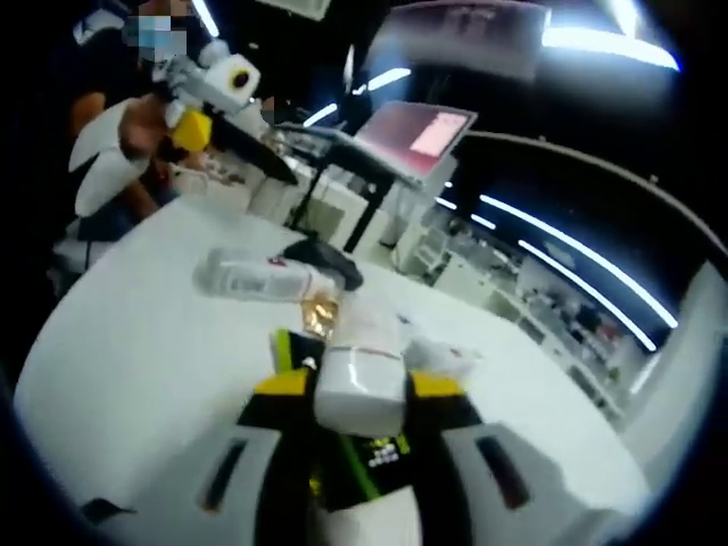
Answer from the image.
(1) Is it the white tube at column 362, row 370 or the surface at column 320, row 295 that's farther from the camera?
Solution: surface at column 320, row 295
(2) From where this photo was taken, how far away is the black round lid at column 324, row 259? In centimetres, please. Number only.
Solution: 25.7
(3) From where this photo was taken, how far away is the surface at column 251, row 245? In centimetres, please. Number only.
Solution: 25.1
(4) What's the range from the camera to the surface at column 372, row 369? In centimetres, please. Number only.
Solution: 9.8
